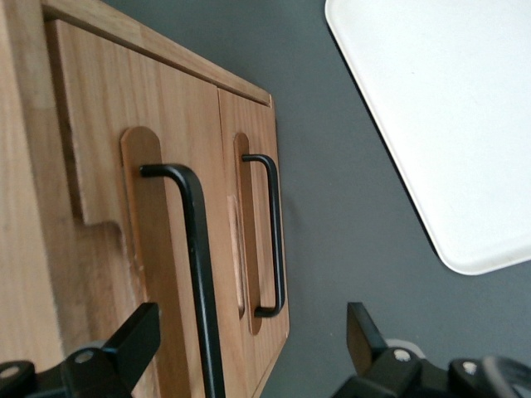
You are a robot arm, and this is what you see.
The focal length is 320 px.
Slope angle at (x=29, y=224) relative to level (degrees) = 1
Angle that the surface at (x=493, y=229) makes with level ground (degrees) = 0
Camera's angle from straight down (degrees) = 21
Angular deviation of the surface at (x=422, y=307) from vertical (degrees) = 90
